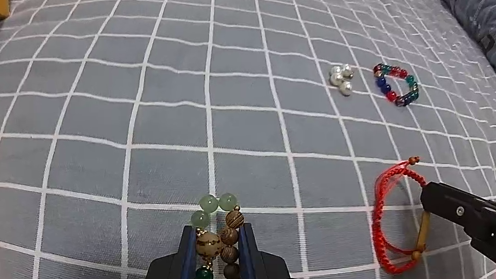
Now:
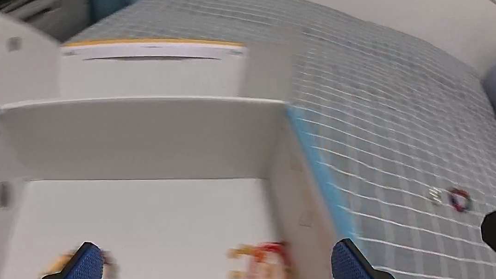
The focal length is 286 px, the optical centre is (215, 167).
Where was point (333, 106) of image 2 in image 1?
out of view
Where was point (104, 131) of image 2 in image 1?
out of view
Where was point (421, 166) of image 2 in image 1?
[317, 32]
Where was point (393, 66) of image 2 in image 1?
out of view
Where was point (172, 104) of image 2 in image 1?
out of view
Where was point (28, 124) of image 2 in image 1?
out of view
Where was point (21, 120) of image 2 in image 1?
out of view
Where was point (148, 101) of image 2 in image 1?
out of view
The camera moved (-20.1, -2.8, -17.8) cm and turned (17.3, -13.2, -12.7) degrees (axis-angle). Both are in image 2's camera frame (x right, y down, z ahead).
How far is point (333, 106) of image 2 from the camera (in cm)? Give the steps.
Same point in image 1: out of view, so can't triangulate
Estimated depth ≈ 54.6 cm
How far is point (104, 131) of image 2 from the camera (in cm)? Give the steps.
Same point in image 1: out of view, so can't triangulate
Estimated depth ≈ 29.0 cm
